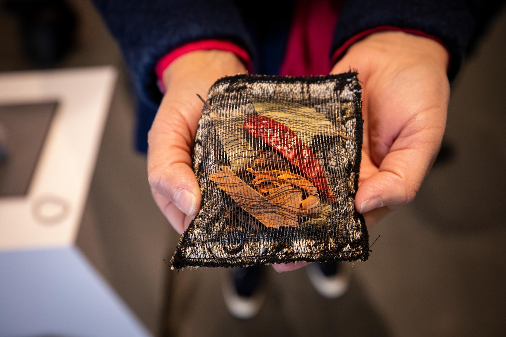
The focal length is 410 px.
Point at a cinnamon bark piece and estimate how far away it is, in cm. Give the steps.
Position in the image: (248, 197)
Edge pixels: (213, 173), (289, 224)
Size in the image = √((289 − 213)² + (224 − 173)²) = 92 px
Actual size ≈ 5.2 cm
Distance from the camera = focal length × actual size ÷ size in the image = 410 × 5.2 ÷ 92 = 23.2 cm
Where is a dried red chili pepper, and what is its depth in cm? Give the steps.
Position in the image: (289, 149)
Edge pixels: (249, 115), (334, 200)
Size in the image = √((334 − 249)² + (200 − 115)²) = 120 px
Actual size ≈ 7.1 cm
Distance from the camera = focal length × actual size ÷ size in the image = 410 × 7.1 ÷ 120 = 24.3 cm
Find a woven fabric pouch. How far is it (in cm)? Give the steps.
Position in the image: (278, 173)
Edge pixels: (240, 265), (316, 77)
Size in the image = √((316 − 240)² + (265 − 77)²) = 203 px
Actual size ≈ 11.8 cm
Distance from the camera = focal length × actual size ÷ size in the image = 410 × 11.8 ÷ 203 = 23.8 cm
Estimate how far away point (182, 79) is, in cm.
28.6
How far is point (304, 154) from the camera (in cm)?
24.2
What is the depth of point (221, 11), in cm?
30.1
